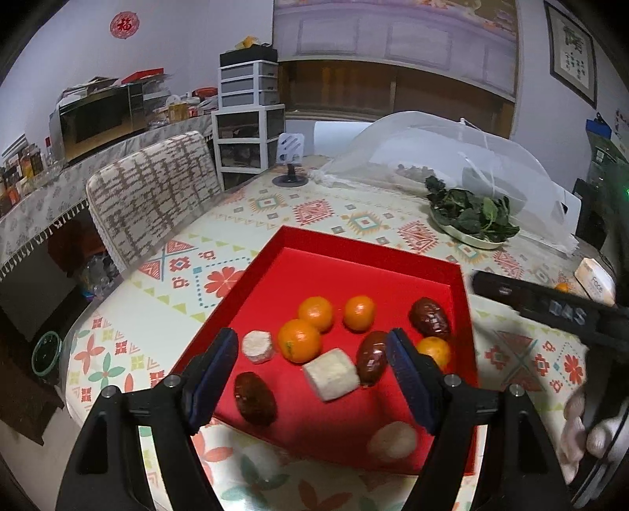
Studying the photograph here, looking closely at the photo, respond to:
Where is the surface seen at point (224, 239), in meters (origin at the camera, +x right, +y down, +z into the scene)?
(-0.131, -0.041, 0.341)

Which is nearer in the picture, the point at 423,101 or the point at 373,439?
the point at 373,439

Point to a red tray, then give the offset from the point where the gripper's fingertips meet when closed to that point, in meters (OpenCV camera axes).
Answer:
[354,252], offset (0.051, -0.052, 0.162)

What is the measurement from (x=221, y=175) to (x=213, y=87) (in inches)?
29.50

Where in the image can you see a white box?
[596,281]

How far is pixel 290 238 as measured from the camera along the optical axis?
31.1 centimetres

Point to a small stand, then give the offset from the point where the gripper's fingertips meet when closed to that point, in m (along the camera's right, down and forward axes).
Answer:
(290,173), offset (-0.052, -0.250, 0.399)

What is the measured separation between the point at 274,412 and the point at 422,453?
0.393 feet

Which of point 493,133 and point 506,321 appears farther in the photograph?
point 493,133

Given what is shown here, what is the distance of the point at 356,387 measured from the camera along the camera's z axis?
164 millimetres

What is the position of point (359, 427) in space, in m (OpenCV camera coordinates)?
(0.035, 0.122, 0.152)

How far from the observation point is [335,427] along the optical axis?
0.15m

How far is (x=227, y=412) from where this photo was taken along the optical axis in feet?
0.51

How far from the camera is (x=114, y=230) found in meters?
0.39

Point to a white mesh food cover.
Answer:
(433,157)

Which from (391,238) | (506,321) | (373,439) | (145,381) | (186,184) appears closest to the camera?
(373,439)

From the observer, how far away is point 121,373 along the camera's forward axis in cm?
16.5

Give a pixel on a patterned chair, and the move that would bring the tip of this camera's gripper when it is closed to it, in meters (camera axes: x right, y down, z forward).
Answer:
(153, 197), offset (-0.383, -0.202, 0.343)

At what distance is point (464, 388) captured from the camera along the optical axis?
6.2 cm

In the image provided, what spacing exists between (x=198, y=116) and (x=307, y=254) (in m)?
1.44

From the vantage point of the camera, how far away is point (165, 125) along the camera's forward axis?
39.53 inches

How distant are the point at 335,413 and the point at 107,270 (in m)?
1.31
